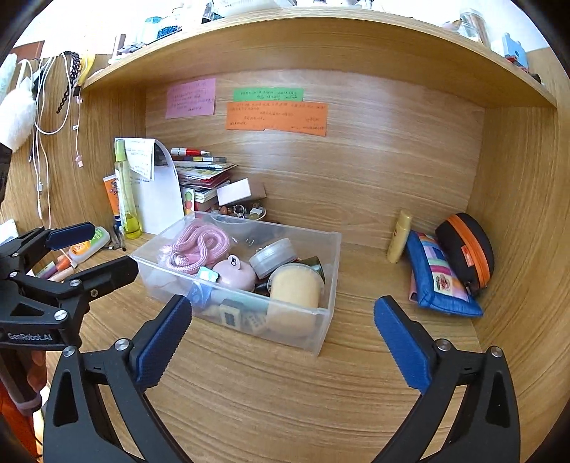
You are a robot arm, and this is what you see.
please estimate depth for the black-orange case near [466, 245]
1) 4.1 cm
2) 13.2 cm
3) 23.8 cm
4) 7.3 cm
3
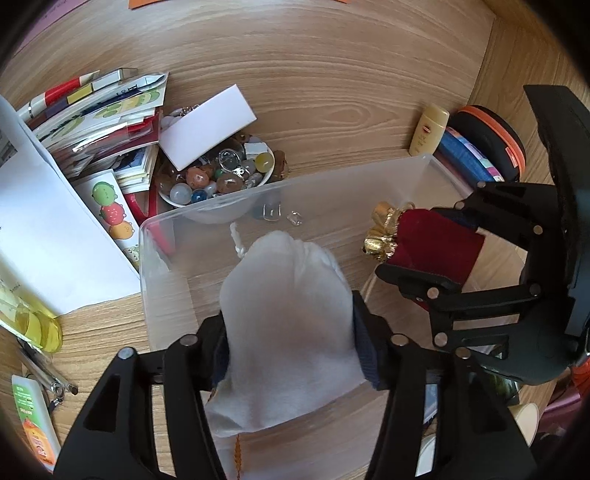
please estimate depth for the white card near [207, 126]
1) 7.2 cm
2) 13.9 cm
2
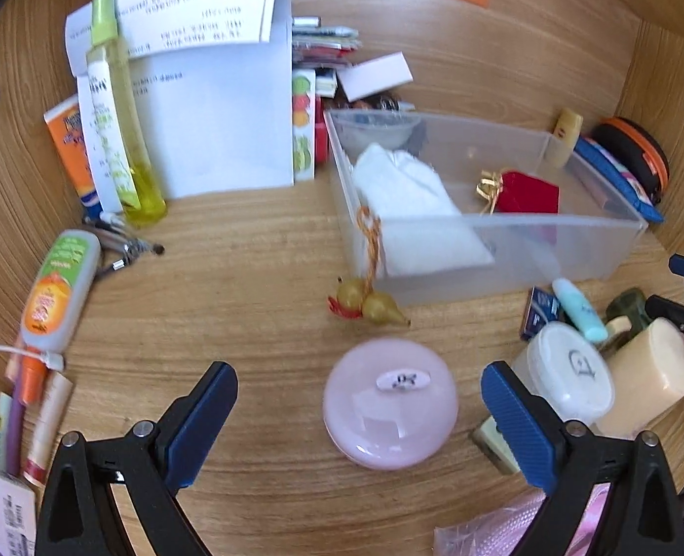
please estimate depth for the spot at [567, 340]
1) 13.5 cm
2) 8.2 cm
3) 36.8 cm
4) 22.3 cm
1
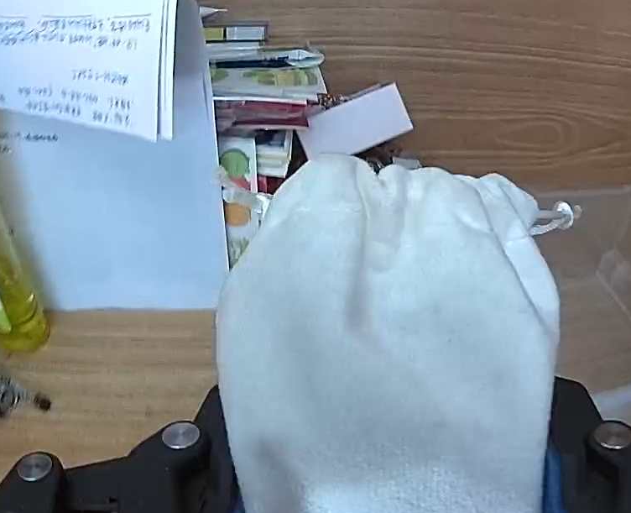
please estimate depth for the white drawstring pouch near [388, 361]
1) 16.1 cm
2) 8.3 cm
2
